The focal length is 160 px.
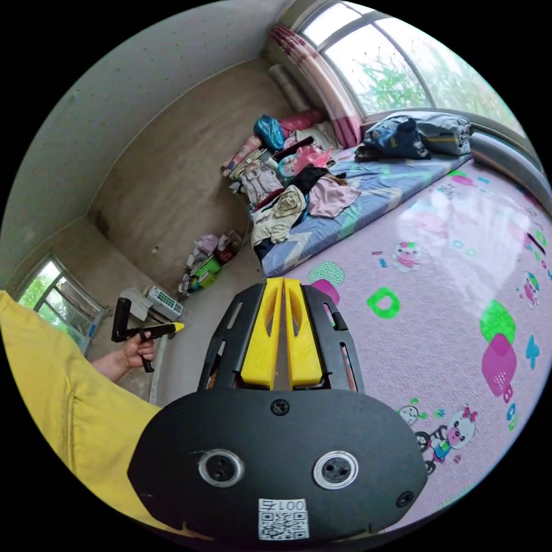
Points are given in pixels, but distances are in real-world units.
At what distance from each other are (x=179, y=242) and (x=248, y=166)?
170.5cm

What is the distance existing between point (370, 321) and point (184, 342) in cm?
248.2

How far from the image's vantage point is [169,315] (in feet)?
7.788

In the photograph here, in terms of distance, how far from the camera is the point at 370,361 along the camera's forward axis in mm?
336

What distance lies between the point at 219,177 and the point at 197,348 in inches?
94.04

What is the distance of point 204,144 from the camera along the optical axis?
1.666m

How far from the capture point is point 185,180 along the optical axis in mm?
1874

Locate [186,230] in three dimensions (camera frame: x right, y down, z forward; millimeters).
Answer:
(-1449, -809, 2298)

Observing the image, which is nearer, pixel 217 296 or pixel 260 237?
pixel 260 237

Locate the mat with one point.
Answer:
(460, 299)

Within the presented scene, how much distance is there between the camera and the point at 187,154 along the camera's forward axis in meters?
1.668

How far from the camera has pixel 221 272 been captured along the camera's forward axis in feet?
8.967

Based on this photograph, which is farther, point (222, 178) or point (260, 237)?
point (222, 178)

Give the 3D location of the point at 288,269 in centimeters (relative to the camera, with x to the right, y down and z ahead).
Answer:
(4.8, -5.3, 70.5)

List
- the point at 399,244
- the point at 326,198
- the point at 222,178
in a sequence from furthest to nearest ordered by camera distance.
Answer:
the point at 222,178 > the point at 326,198 > the point at 399,244

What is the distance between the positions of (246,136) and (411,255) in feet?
8.303

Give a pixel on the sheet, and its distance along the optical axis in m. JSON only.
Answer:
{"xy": [368, 201], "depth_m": 0.635}

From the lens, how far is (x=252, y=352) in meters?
0.069

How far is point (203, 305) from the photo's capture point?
2.429m
